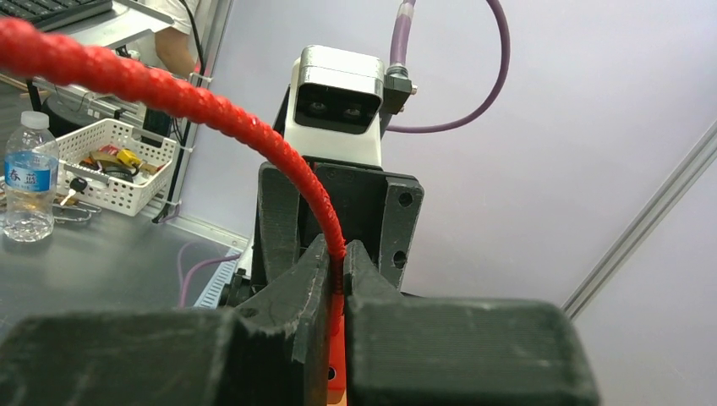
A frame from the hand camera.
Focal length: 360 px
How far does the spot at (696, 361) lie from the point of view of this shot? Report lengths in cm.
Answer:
65.1 centimetres.
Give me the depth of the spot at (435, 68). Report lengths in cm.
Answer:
72.4 centimetres.
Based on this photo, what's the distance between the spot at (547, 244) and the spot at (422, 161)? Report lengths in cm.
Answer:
37.7 centimetres.
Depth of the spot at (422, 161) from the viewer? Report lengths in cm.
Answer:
80.0 centimetres.
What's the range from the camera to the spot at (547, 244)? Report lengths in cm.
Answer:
87.2 centimetres.
